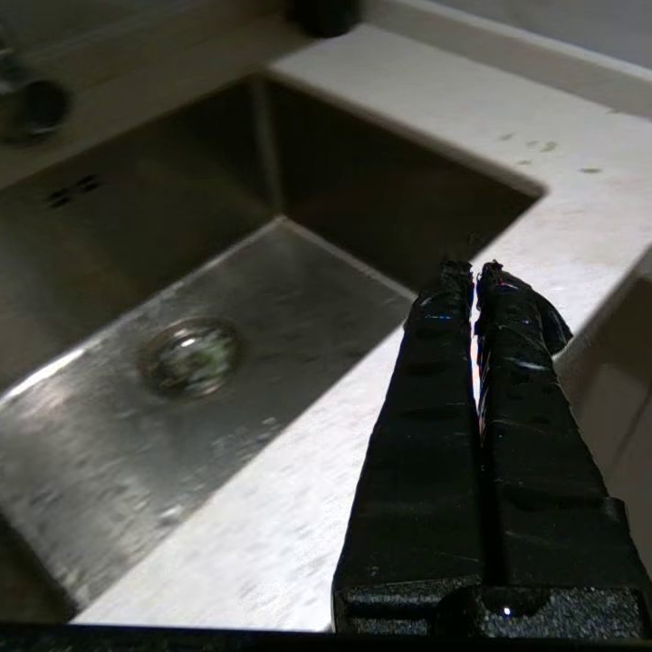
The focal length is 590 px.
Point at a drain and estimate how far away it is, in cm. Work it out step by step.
Position in the image: (190, 351)
Edge pixels: (142, 358), (236, 358)
Apparent size = 236 - 142 = 94 px
Real size ~ 10.8 cm
Distance from the camera = focal length * real size / apparent size = 590 * 10.8 / 94 = 67.8 cm
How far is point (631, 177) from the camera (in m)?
0.532
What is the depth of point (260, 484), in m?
0.319
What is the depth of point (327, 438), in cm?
34.5
